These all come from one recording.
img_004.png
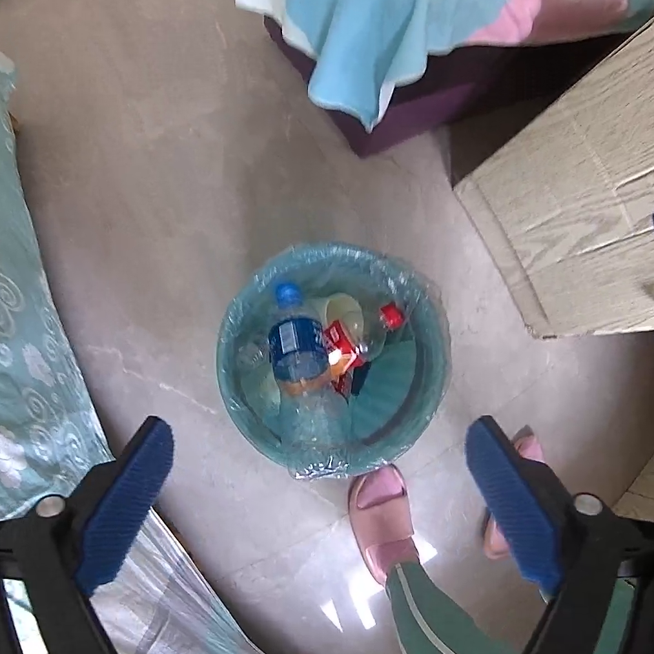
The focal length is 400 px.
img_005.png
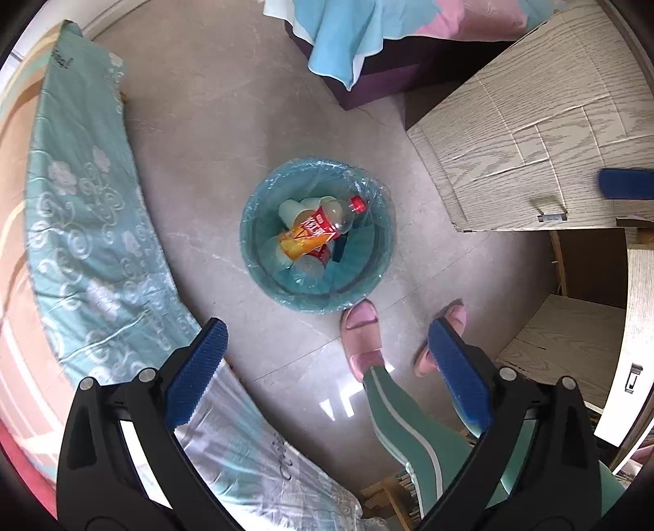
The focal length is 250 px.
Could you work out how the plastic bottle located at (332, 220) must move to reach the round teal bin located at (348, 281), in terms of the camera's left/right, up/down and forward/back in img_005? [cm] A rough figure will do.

Right 3 centimeters, down 11 centimeters, forward 3 centimeters

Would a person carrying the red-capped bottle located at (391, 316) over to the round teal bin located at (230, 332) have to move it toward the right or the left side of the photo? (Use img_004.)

Left

